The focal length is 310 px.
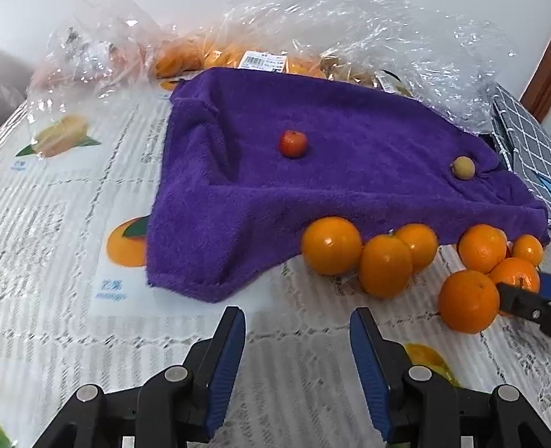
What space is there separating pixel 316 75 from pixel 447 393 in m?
0.392

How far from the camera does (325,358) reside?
0.453ft

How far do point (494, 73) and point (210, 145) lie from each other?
395 millimetres

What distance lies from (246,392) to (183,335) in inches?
1.55

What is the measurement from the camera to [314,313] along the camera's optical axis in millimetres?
155

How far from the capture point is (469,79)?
336 mm

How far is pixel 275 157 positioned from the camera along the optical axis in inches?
9.56

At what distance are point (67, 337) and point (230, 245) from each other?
0.319 ft

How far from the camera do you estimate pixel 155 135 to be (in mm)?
247

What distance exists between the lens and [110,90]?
0.266 meters

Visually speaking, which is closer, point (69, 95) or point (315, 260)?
point (315, 260)

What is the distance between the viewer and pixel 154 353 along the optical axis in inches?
4.90

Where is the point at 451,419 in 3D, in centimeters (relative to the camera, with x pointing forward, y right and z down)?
(5.1, 3.9, 4.4)

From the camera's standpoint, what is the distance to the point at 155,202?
17.7 cm

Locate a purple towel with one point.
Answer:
[352, 184]

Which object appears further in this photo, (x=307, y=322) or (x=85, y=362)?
(x=307, y=322)

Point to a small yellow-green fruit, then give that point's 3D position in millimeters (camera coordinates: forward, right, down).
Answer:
(461, 166), at (274, 191, -62)

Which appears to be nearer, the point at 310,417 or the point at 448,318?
the point at 310,417

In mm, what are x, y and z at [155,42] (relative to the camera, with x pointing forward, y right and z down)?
(302, -147, -216)

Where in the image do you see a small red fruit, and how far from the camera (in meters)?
[293,142], 0.236 meters
